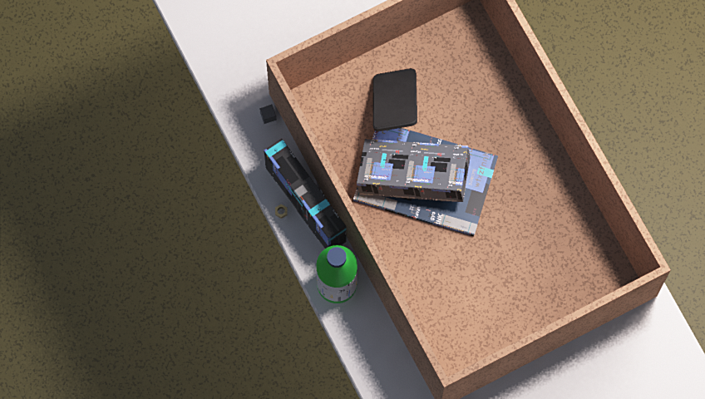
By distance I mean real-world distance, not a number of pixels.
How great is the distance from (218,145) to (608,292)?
1245 millimetres

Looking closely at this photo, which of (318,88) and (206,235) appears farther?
(206,235)

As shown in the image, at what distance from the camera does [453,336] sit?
13.018 feet

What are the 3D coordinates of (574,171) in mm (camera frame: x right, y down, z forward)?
(364, -46, 4046)

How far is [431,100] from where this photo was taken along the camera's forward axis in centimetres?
407.9

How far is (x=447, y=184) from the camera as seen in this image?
12.984 ft

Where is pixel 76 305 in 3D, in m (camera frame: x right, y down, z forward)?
(-0.551, 0.211, 4.901)

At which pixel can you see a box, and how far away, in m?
(413, 170), 3.979 m

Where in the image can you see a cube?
(268, 114)

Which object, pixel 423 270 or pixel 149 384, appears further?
pixel 149 384

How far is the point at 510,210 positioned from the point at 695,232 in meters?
1.02

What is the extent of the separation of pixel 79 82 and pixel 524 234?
1.35 meters

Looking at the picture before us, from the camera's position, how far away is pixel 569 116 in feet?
12.87

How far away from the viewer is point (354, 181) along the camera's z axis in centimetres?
404.0

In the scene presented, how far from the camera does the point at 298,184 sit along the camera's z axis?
3937 millimetres

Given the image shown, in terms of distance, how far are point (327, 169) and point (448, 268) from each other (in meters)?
0.28

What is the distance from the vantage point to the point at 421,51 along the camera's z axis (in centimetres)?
410.3

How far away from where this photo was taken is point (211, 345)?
16.009ft
